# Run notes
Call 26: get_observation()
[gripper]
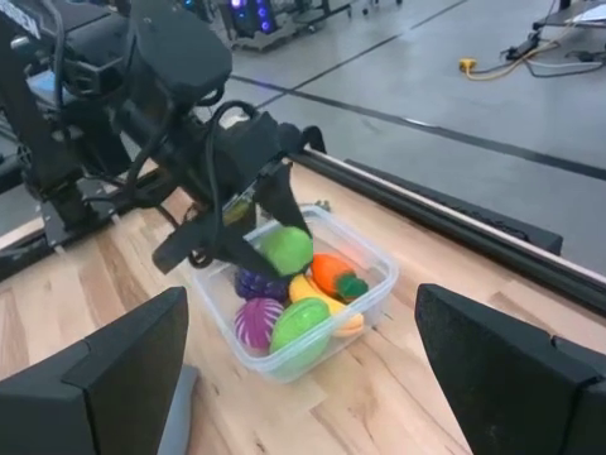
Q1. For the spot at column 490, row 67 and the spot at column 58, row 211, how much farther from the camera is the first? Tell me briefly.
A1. Around 2.33 metres deeper.

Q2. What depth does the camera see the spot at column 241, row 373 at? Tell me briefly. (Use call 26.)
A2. 0.41 metres or so.

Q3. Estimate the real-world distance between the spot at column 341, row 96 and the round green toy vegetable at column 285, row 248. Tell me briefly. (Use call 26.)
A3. Roughly 3.04 metres in a straight line.

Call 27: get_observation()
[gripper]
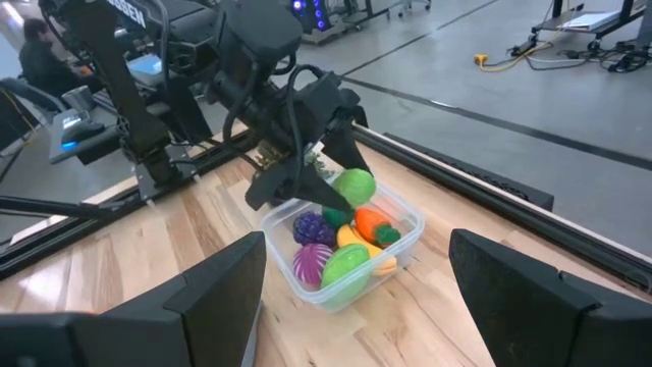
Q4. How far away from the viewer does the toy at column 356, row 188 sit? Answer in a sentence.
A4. The toy at column 356, row 188 sits about 0.36 metres away.

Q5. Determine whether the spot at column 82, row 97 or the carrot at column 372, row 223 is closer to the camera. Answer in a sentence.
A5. I'd say the carrot at column 372, row 223.

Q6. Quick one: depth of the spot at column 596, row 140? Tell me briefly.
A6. Close to 1.79 metres.

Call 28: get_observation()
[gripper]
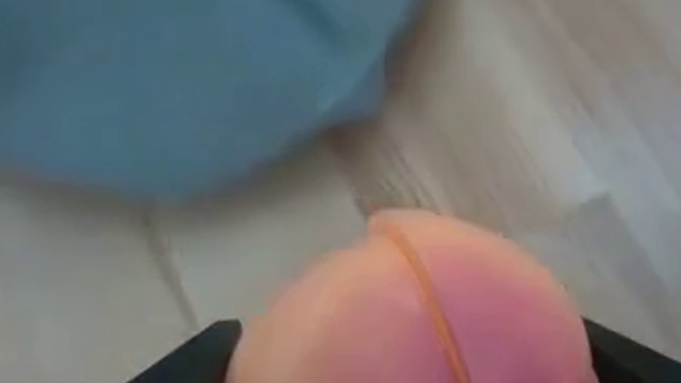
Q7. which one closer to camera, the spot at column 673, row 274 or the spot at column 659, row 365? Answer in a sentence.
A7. The spot at column 659, row 365 is nearer the lens.

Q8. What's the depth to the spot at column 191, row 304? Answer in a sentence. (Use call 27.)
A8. It's 0.06 metres away.

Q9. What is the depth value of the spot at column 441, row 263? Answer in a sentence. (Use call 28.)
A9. It's 0.08 metres away.

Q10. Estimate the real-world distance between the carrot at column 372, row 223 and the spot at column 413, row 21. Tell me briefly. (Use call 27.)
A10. Roughly 4.82 metres in a straight line.

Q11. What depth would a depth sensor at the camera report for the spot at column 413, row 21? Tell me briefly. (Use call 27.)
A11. Around 4.52 metres.

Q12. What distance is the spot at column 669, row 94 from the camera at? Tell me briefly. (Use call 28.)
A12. Roughly 0.13 metres from the viewpoint.

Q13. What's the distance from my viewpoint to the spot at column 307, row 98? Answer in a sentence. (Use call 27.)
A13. The spot at column 307, row 98 sits about 0.31 metres away.

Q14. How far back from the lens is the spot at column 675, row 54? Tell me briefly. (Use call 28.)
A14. Roughly 0.13 metres.

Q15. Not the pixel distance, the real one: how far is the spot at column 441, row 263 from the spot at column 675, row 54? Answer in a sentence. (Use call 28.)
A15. I get 0.08 metres.

